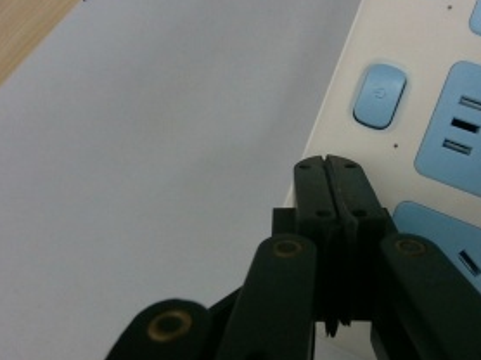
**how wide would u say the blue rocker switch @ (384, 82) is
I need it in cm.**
Around 1.1 cm across.

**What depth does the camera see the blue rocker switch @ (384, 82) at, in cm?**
The blue rocker switch @ (384, 82) sits about 10.8 cm away.

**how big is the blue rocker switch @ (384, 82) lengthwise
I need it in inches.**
0.7 in or so.

